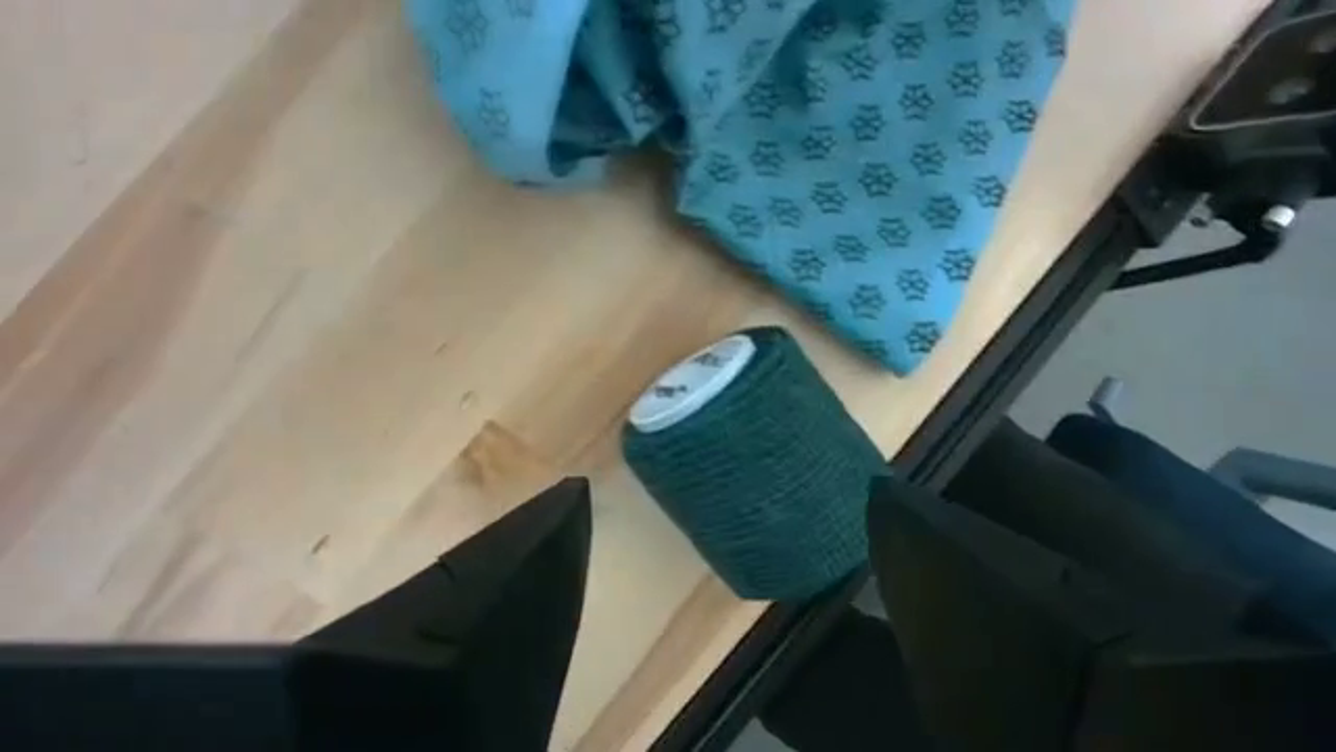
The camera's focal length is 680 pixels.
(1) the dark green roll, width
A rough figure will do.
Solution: 6 cm
